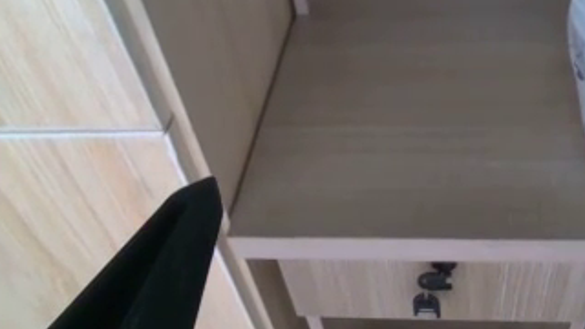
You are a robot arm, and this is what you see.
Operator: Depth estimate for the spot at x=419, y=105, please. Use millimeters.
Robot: 540 millimeters
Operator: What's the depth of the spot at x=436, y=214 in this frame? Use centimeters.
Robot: 45.1 centimeters
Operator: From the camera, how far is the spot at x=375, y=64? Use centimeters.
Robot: 58.9 centimeters
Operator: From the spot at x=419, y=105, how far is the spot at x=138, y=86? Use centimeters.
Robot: 25.8 centimeters
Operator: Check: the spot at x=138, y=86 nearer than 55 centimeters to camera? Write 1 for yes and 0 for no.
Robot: 1
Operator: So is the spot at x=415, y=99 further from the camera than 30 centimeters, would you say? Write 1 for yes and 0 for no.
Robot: 1
